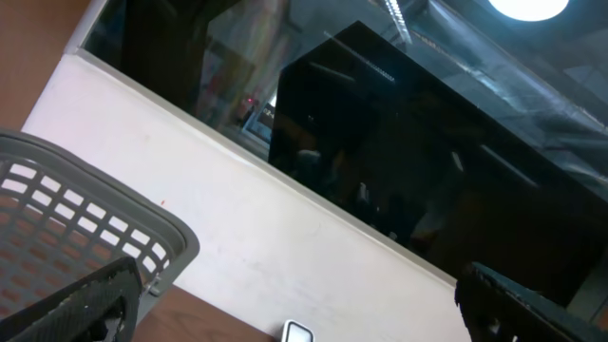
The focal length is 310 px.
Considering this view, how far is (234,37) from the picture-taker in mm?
732

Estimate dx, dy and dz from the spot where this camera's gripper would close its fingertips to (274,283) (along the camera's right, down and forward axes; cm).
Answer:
(-8.0, 24.7, 67.9)

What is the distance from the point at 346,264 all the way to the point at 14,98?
809mm

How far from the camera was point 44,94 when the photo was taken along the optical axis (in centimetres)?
67.5

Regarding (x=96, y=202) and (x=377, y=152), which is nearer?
(x=96, y=202)

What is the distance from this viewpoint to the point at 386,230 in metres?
0.841

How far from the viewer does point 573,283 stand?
948 millimetres

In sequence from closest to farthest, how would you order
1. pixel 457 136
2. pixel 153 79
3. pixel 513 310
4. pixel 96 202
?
pixel 513 310
pixel 96 202
pixel 153 79
pixel 457 136

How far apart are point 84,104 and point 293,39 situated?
50.2cm

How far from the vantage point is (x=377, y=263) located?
2.631 ft

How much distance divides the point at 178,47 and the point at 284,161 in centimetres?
36.9

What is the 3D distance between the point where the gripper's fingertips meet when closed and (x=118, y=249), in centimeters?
43.9

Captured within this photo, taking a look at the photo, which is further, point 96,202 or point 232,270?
point 232,270

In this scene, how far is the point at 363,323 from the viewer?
81.7cm

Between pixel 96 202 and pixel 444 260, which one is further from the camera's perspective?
pixel 444 260

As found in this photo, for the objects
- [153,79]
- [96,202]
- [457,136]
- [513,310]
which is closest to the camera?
[513,310]

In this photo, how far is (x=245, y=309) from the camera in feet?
2.540

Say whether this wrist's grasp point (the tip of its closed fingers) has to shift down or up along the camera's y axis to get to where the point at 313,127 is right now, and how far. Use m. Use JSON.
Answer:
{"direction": "up", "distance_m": 0.145}

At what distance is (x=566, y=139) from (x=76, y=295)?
1.130m

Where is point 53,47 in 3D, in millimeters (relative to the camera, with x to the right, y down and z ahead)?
(-525, -259, 634)

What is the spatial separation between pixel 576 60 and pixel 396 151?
1.803ft

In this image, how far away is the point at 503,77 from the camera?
2.682 ft

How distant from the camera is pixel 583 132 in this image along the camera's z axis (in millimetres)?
865

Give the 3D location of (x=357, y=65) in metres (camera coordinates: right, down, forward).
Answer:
(0.129, -0.268, 0.774)

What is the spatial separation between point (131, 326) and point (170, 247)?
369 millimetres

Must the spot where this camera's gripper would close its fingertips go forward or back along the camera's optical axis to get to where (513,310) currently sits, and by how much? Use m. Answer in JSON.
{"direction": "back", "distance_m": 0.025}

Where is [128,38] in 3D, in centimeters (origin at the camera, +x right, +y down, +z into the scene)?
(-41.1, -30.9, 70.8)
